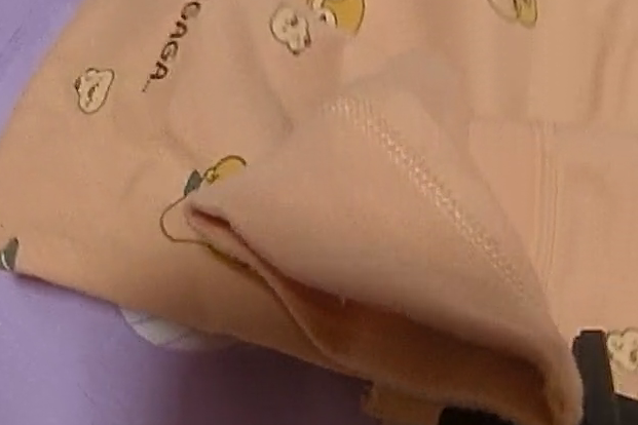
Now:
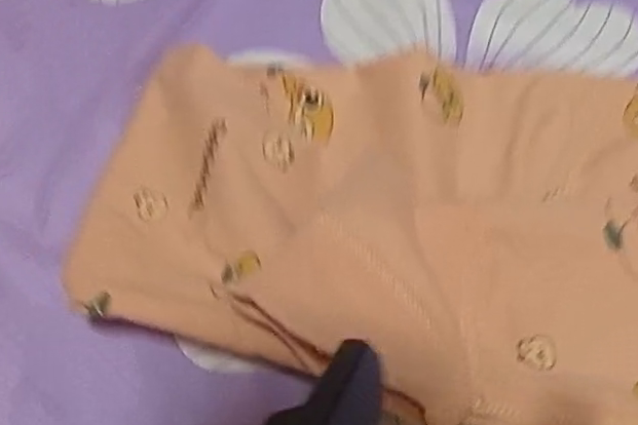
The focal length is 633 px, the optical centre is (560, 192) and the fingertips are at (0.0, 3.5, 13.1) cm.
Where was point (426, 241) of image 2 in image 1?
[488, 169]
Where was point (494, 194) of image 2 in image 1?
[579, 120]
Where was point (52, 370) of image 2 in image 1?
out of view
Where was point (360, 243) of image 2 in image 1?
[399, 147]
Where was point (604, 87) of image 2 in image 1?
out of view
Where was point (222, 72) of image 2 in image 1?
out of view
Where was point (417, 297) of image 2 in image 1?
[483, 231]
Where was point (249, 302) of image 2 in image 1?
[220, 223]
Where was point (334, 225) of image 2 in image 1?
[362, 114]
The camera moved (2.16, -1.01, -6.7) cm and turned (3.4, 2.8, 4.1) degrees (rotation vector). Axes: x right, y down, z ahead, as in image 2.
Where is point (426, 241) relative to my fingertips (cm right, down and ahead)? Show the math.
In image 1: (488, 169)
Lens distortion: too large to triangulate
Depth ~ 22.8 cm
Right of the camera = (x - centre x) * depth / focal length = (426 - 560) * 22.8 / 633 = -4.8 cm
Down from the camera = (y - centre y) * depth / focal length = (241 - 192) * 22.8 / 633 = 1.8 cm
Offset = (right, down, depth) - fingertips = (-4.8, 1.8, 22.8) - (0.0, 3.5, 13.1) = (-4.8, -1.7, 9.7) cm
Between the fingers? no
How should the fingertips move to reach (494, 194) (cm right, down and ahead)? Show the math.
In image 1: (579, 120)
Lens distortion: small
Corrected for the turn = (579, 120) rotated by (-3.4, -2.8, -4.1) degrees = (544, 158)
Parallax in x = 544 - 494 = 50 px
Pixels from centre = 544 - 560 = -16 px
Depth = (focal length * move right - pixels from centre * move ahead) / parallax = (633 * 2.16 - (-16) * (-6.7)) / 50 = (1367.28 - 107.2) / 50 = 1260.08 / 50 = 25.2 cm
Right of the camera = (x - centre x) * depth / focal length = (494 - 560) * 25.2 / 633 = -2.6 cm
Down from the camera = (y - centre y) * depth / focal length = (194 - 192) * 25.2 / 633 = 0.1 cm
Offset = (right, down, depth) - fingertips = (-2.6, 0.1, 25.2) - (0.0, 3.5, 13.1) = (-2.6, -3.4, 12.1) cm
Between the fingers? no
